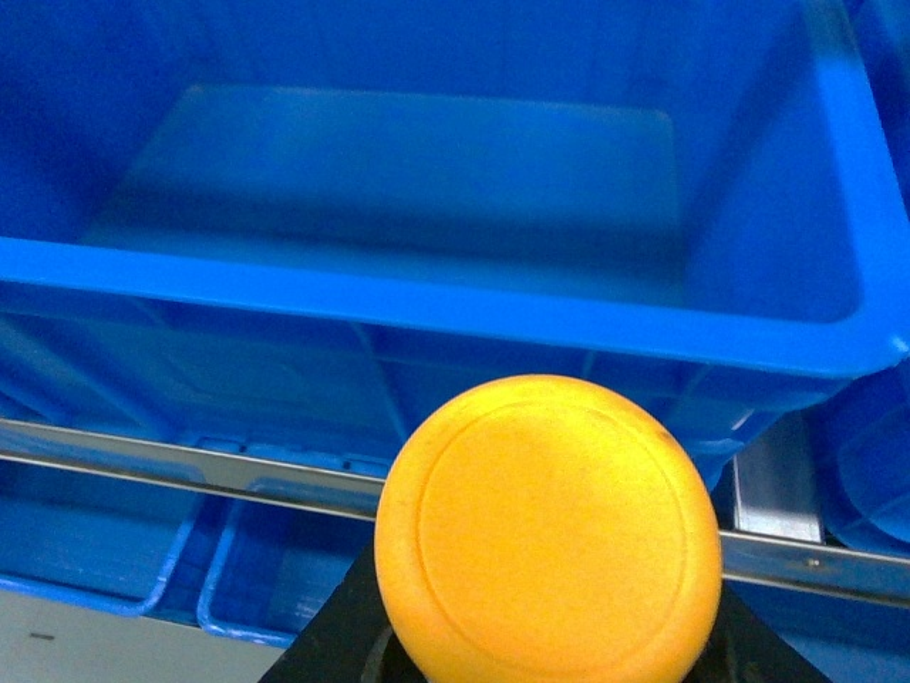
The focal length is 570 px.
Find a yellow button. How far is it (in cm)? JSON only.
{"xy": [552, 528], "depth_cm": 6.5}
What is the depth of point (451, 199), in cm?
39.8
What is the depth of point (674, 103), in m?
0.405
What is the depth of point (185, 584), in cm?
63.6
